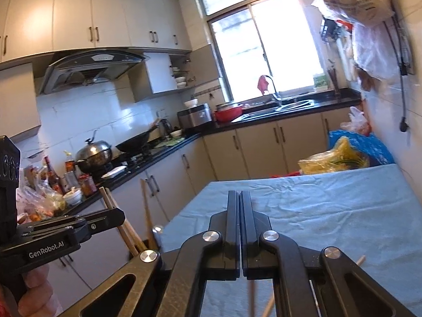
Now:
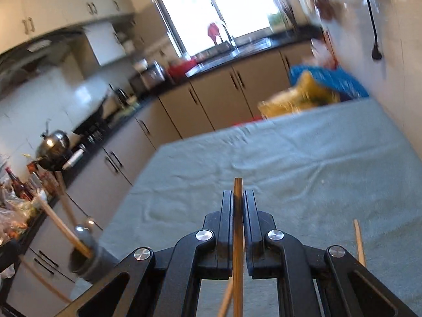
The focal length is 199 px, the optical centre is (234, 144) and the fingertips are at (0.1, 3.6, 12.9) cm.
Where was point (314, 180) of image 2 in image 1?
[343, 222]
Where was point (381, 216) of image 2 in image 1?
[390, 249]
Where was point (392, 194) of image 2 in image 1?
[400, 234]
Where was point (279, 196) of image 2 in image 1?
[316, 231]
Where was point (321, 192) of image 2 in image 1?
[348, 231]
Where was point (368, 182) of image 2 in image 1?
[383, 226]
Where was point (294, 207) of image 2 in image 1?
[327, 239]
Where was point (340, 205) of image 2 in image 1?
[361, 240]
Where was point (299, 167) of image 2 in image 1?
[333, 213]
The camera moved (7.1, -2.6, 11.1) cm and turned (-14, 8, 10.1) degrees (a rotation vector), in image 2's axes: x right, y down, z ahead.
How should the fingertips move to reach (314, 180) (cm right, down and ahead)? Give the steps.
Match in image 1: (343, 222)
Lens distortion: too large to triangulate
Estimated depth: about 32.0 cm
Right of the camera: about 13.9 cm
Down from the camera: about 6.2 cm
From the fingertips = (right, down, depth) - fingertips = (13.9, 6.2, 32.0) - (0.1, 3.6, 12.9) = (13.8, 2.6, 19.1) cm
Between the fingers? no
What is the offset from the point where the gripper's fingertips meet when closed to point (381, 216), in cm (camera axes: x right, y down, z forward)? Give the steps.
Match in image 1: (390, 249)
Lens distortion: too large to triangulate
Estimated depth: about 21.0 cm
Right of the camera: about 20.9 cm
Down from the camera: about 10.2 cm
From the fingertips = (right, down, depth) - fingertips = (20.9, 10.2, 21.0) - (0.1, 3.6, 12.9) = (20.8, 6.6, 8.1) cm
Between the fingers? no
